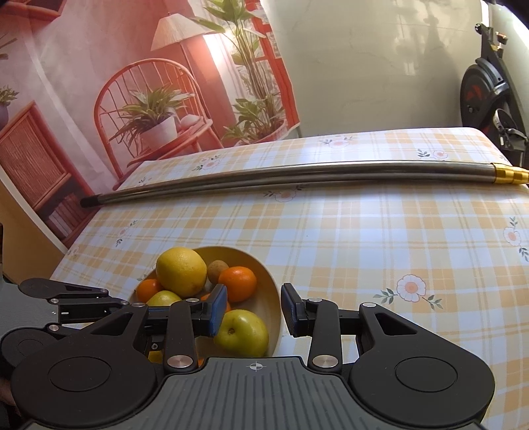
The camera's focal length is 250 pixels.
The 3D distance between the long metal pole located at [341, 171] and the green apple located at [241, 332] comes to 24.9 cm.
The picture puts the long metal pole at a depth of 32.0 cm.
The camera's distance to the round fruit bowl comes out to 23.0 cm.
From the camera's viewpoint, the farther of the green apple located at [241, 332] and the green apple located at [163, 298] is the green apple located at [163, 298].
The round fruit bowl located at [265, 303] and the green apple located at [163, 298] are 10.0 cm apart.
